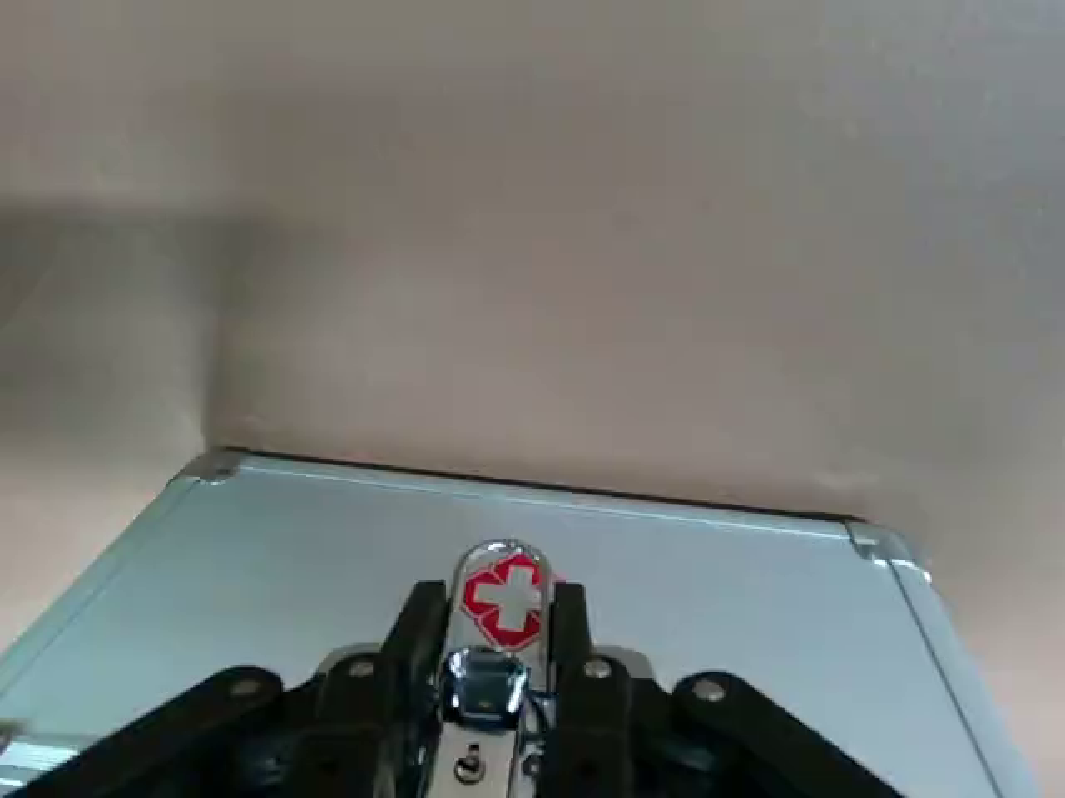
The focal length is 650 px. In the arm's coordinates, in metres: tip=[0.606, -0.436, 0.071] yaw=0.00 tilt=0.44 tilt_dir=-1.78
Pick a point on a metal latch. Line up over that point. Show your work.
Metal latch: at (506, 600)
Going straight down, the gripper lands at: (501, 617)
Error right in the picture: about 0.000 m
Error up in the picture: about -0.003 m
Picture right, in the arm's axes = (cos(yaw), sin(yaw)) = (cos(0.00), sin(0.00)) = (1.000, 0.000)
Picture up, in the arm's axes = (-sin(yaw), cos(yaw)) = (0.000, 1.000)
Move = error right * picture right + error up * picture up = 0.000 * (1.000, 0.000) + (-0.003) * (0.000, 1.000) = (0.000, -0.003) m
Goal = tip + move = (0.606, -0.436) + (0.000, -0.003) = (0.606, -0.439) m
Length of the move = sqrt(0.000^2 + (-0.003)^2) = 0.003 m
Lined up already (within 0.02 m)? 0.003 < 0.02, so yes
